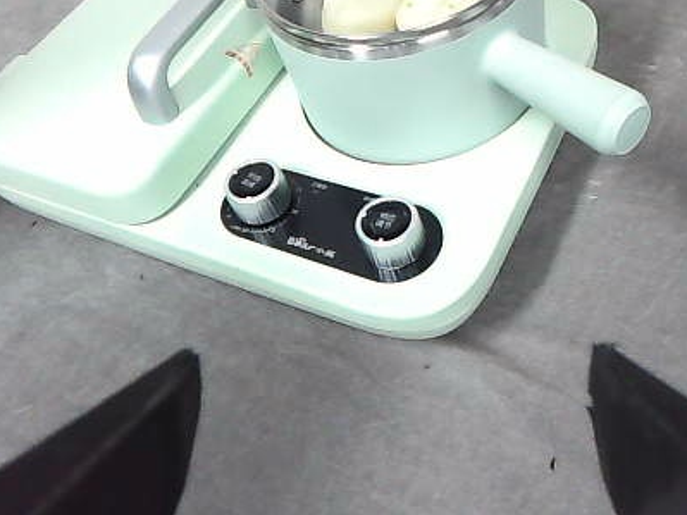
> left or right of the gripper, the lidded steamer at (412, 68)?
Right, that's it.
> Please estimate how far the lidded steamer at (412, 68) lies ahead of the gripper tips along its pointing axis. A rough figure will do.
Estimated 27 centimetres.
